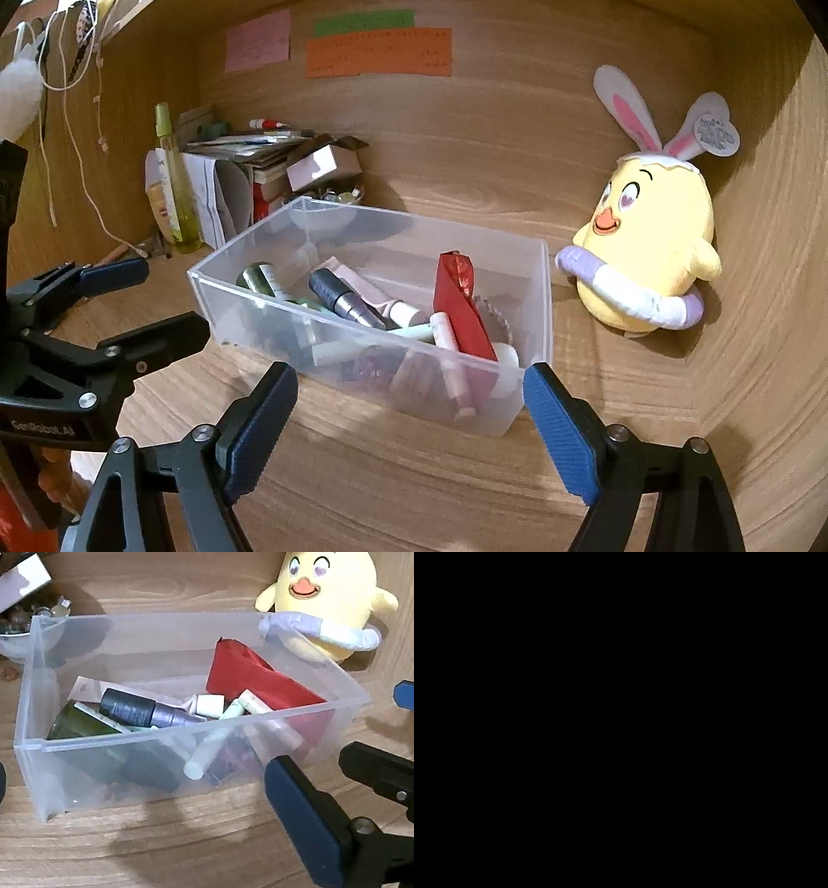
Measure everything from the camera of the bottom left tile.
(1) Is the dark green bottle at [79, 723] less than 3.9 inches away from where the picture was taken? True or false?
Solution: false
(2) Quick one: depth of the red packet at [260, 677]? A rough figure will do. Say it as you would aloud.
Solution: eleven inches
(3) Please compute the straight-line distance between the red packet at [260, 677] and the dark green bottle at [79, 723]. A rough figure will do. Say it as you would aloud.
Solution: six inches
